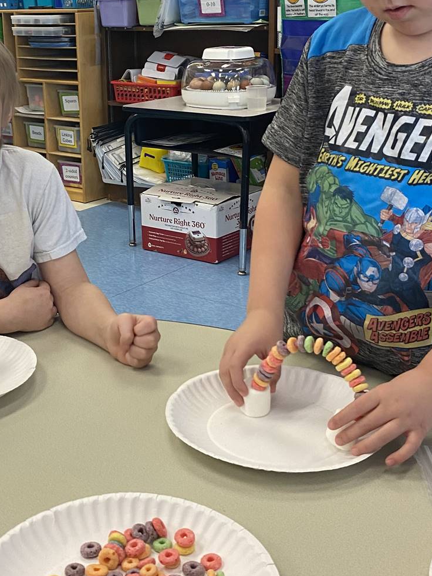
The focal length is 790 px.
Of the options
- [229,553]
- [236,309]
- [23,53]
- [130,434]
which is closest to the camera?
[229,553]

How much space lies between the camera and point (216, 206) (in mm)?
3183

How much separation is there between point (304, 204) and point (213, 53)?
239cm

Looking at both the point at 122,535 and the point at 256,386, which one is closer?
the point at 122,535

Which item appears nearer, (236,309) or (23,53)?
(236,309)

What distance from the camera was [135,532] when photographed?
662 mm

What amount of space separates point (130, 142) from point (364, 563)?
9.34 ft

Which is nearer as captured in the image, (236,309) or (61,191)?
(61,191)

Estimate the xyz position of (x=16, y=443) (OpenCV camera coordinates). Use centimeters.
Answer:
(-20, 15, 79)

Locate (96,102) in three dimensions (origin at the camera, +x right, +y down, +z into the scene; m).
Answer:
(-0.62, -0.96, 4.01)

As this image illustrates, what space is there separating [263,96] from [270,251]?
7.52ft

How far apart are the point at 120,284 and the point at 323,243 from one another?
2068 millimetres

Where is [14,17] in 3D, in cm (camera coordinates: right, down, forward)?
(-106, -143, 400)

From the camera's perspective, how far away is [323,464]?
750 millimetres

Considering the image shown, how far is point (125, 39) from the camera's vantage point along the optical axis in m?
4.05

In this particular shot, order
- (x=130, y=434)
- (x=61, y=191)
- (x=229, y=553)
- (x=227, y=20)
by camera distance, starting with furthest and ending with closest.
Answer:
(x=227, y=20) → (x=61, y=191) → (x=130, y=434) → (x=229, y=553)

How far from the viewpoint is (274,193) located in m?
1.07

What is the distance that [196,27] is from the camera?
3650 millimetres

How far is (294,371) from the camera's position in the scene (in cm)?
92

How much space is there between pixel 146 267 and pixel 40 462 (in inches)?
98.1

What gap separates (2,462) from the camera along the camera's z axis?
76cm

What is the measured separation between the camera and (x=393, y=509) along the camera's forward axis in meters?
0.70

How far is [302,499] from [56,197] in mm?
660
